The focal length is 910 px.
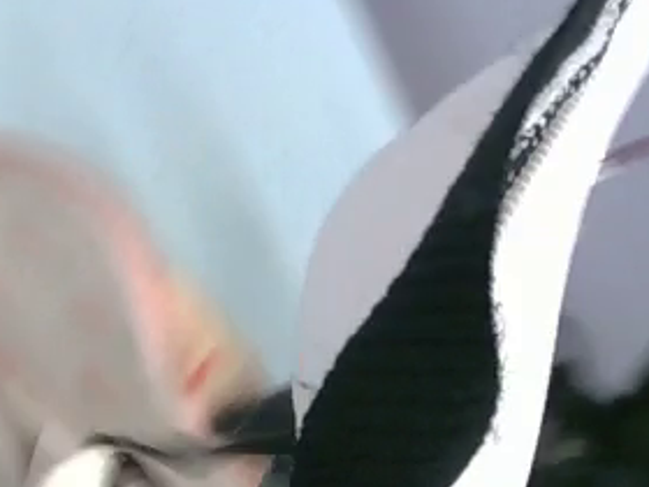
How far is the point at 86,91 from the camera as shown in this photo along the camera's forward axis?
1.764 feet

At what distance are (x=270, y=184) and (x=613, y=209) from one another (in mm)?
299

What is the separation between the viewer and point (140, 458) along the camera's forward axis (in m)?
0.414

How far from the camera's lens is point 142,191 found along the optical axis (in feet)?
1.781

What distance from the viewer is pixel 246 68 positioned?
63.7cm

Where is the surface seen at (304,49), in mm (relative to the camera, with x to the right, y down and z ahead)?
(-15, -142, 687)

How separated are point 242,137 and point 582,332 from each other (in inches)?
14.49

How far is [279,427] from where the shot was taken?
1.226ft

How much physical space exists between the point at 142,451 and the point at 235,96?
0.287m

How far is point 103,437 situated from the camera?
414mm

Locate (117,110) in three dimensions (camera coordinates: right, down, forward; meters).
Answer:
(-0.123, -0.078, 0.549)

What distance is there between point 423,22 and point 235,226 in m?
0.304

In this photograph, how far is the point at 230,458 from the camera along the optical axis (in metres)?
0.387

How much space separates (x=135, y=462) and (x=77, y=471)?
2.7cm

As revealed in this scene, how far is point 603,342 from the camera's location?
78.6cm

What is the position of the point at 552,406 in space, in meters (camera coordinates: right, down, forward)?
(0.093, 0.066, 0.362)

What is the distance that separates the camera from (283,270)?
23.89 inches
